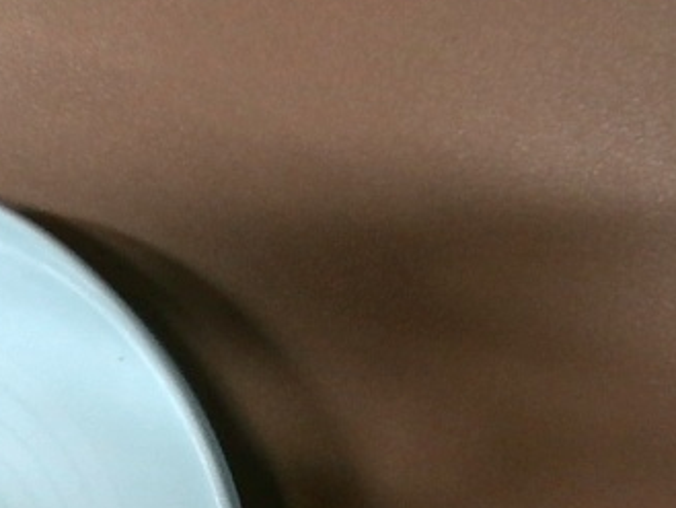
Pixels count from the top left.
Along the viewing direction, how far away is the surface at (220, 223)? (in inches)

6.5

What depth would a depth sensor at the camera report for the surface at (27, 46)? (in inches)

6.9

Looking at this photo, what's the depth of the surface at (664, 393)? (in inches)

5.7

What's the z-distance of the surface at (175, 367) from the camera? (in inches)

6.2

